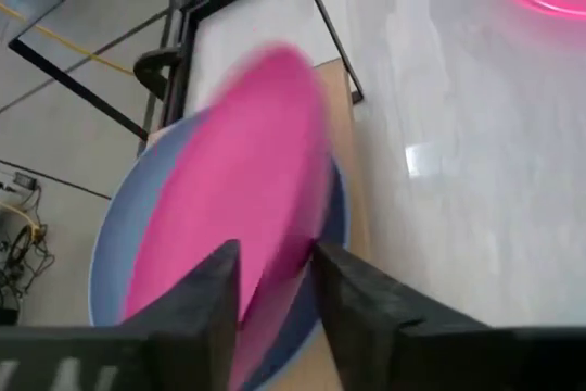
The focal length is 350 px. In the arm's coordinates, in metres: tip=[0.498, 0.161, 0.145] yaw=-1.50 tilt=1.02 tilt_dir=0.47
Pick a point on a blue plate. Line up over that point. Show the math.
Blue plate: at (119, 222)
Spot straight below the gripper: (388, 331)
Gap right in the picture ≈ -0.156 m
Gap up in the picture ≈ 0.079 m
Picture right, in the arm's axes = (cos(yaw), sin(yaw)) = (cos(-1.50), sin(-1.50)) = (0.071, -0.997)
Picture up, in the arm's axes = (-sin(yaw), cos(yaw)) = (0.997, 0.071)
Move = gap right × picture right + gap up × picture up = -0.156 × (0.071, -0.997) + 0.079 × (0.997, 0.071) = (0.068, 0.161) m
Target = tip + move = (0.498, 0.161) + (0.068, 0.161) = (0.566, 0.322) m
Length of the move = √(0.068² + 0.161²) = 0.175 m
Lined up before moving (within 0.02 m)? 0.175 ≥ 0.02, so no
